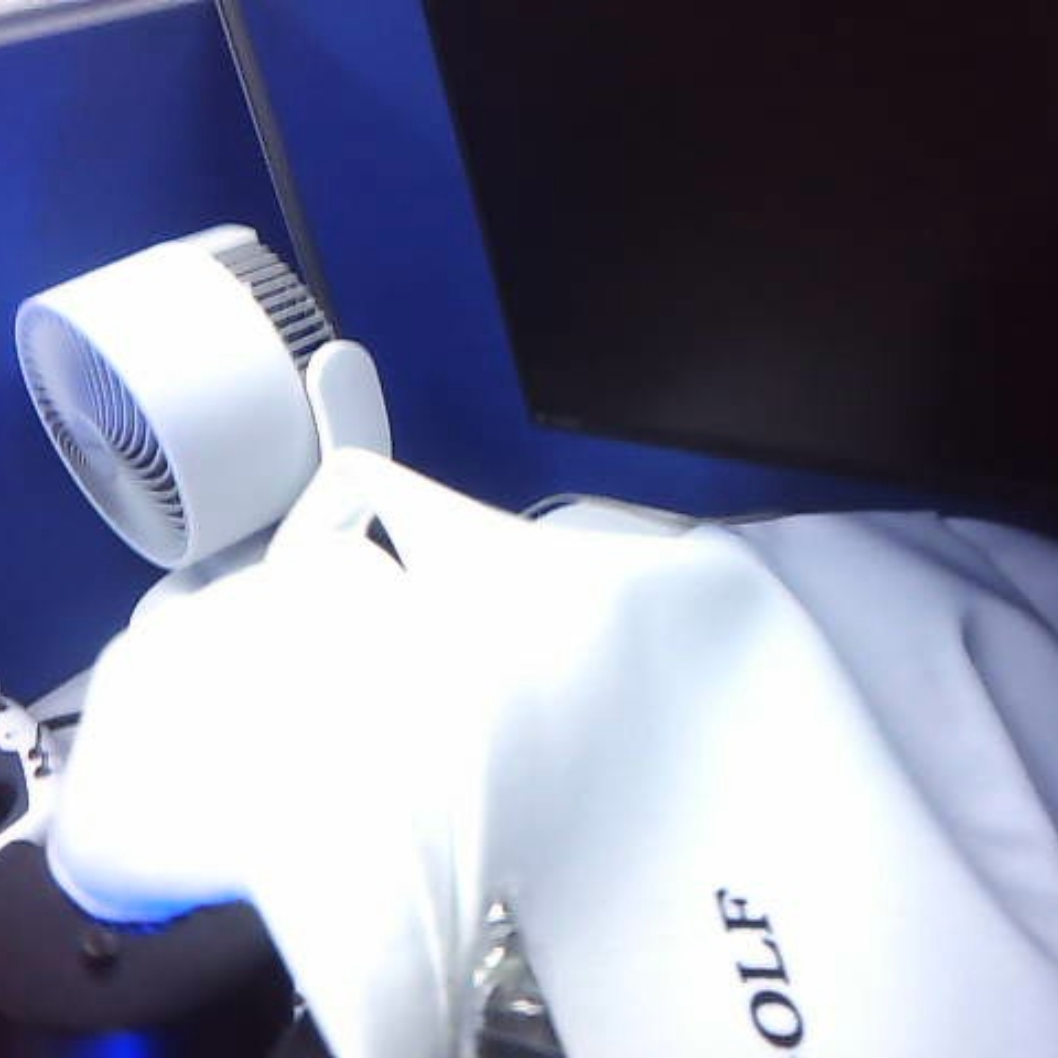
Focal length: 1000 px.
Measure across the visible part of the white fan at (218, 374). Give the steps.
Physical span ≈ 23.0 cm
Opposite edges: (62, 457), (325, 318)
Span in pixels = √((325 − 62)² + (457 − 318)²) = 297 px
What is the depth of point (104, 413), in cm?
70.9
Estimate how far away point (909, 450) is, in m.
0.436
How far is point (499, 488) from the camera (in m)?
0.882
